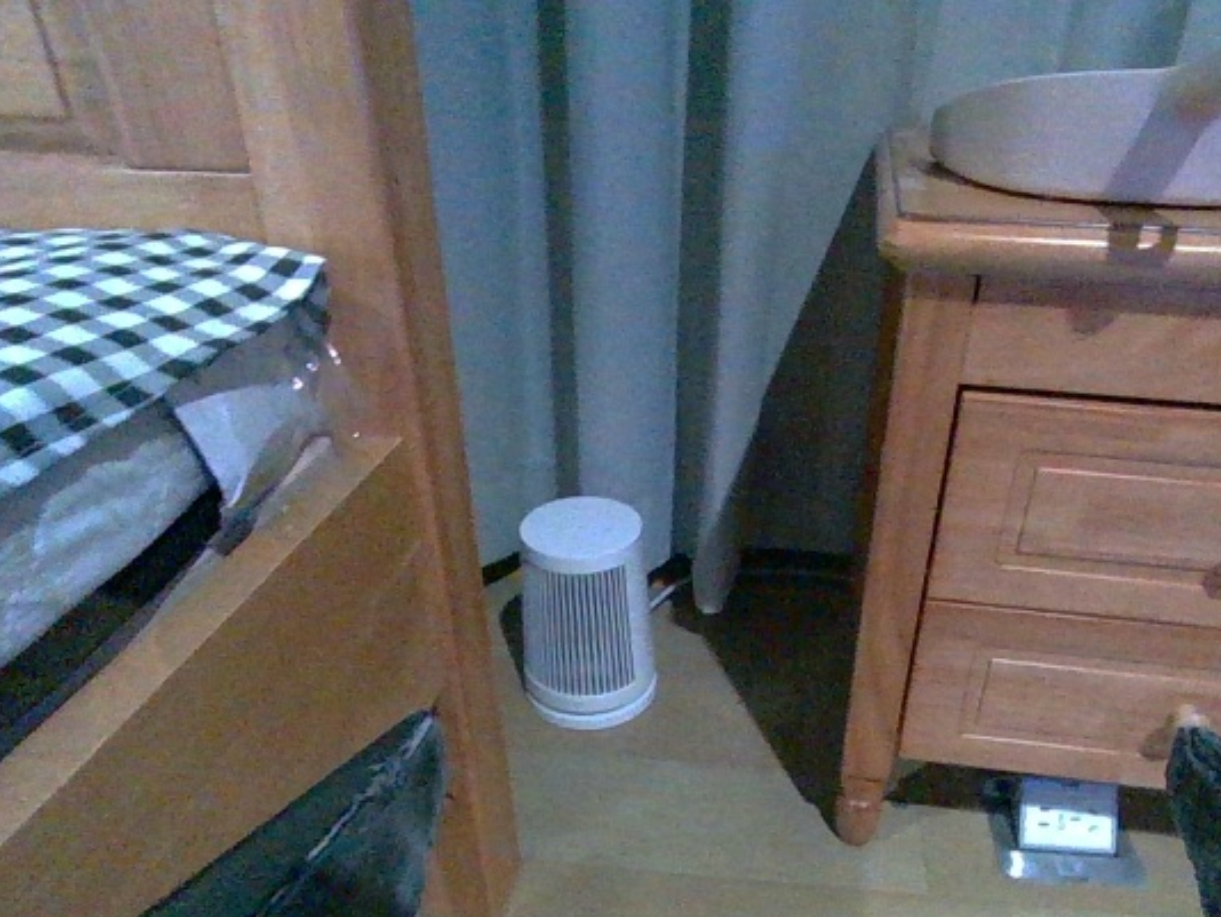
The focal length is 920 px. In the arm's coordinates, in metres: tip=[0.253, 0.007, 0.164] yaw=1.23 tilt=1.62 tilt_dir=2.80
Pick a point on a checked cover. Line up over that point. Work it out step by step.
Checked cover: at (120, 321)
Spot straight below the gripper: below the picture
Gap right in the picture ≈ -0.222 m
Gap up in the picture ≈ 0.247 m
Picture right, in the arm's axes = (cos(yaw), sin(yaw)) = (cos(1.23), sin(1.23)) = (0.334, 0.942)
Picture up, in the arm's axes = (-sin(yaw), cos(yaw)) = (-0.942, 0.334)
Move = gap right × picture right + gap up × picture up = -0.222 × (0.334, 0.942) + 0.247 × (-0.942, 0.334) = (-0.307, -0.127) m
Target = tip + move = (0.253, 0.007) + (-0.307, -0.127) = (-0.054, -0.120) m
Length of the move = √((-0.307)² + (-0.127)²) = 0.332 m
Lined up before the move (within 0.02 m)? 0.332 ≥ 0.02, so no
